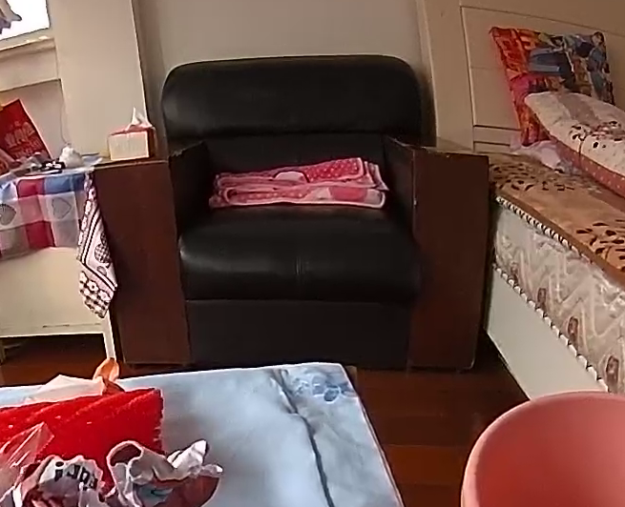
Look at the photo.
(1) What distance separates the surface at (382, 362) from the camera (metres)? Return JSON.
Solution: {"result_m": 1.427}
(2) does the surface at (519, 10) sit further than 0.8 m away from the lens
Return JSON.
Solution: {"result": true}
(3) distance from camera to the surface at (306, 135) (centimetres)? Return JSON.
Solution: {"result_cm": 178.1}
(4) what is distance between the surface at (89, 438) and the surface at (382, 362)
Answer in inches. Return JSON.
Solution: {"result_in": 47.2}
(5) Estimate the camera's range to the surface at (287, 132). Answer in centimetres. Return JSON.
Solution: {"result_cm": 178.4}
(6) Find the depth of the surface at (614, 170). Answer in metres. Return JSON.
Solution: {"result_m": 1.201}
